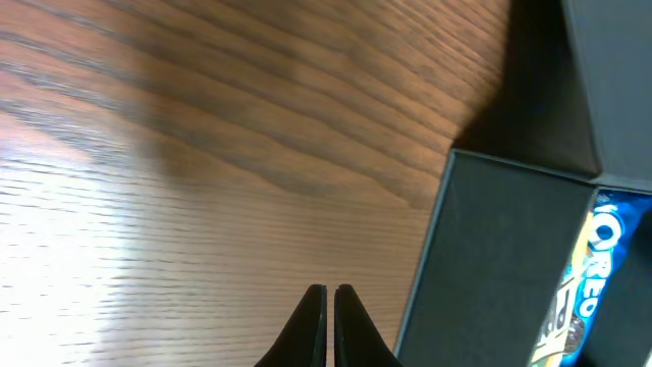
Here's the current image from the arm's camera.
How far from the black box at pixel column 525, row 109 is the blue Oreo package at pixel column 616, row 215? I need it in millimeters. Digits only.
125
